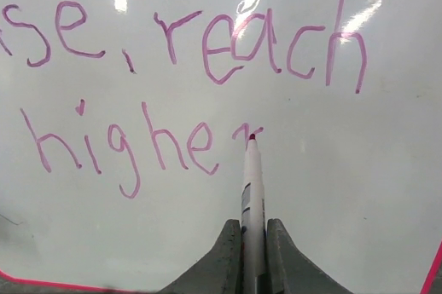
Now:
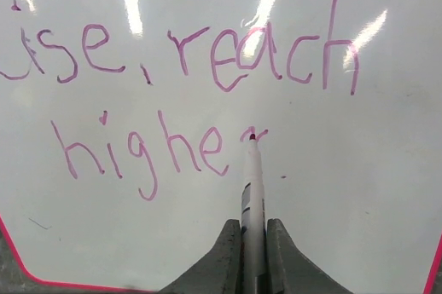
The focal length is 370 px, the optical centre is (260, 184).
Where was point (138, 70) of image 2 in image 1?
[120, 56]
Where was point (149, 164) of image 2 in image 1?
[131, 159]
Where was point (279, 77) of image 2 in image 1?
[278, 70]
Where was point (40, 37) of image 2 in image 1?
[6, 13]
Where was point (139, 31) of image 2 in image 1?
[122, 12]
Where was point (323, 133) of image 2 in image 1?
[323, 133]
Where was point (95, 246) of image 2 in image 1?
[71, 244]
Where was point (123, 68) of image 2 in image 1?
[102, 53]
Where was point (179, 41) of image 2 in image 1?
[167, 25]
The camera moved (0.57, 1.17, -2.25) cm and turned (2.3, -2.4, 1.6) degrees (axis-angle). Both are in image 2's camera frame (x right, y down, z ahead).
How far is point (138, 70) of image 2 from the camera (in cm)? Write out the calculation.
Same point in image 1: (120, 56)
Lens distortion: small
With the camera's turn undone = (120, 56) rotated by (-2.3, 2.4, -1.6) degrees = (136, 78)
Parallax in y = 78 - 70 = 8 px, too small to triangulate
Depth by eye ~ 26.2 cm
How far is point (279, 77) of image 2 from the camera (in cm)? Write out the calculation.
Same point in image 1: (278, 70)
Lens distortion: small
With the camera's turn undone = (278, 70) rotated by (-2.3, 2.4, -1.6) degrees = (290, 85)
Parallax in x = 290 - 279 = 11 px
Pixels from centre = 290 - 260 = 30 px
Depth = (focal length * move right - pixels from centre * move ahead) / parallax = (370 * 0.57 - 30 * (-2.25)) / 11 = (210.9 - (-67.5)) / 11 = 278.4 / 11 = 25.3 cm
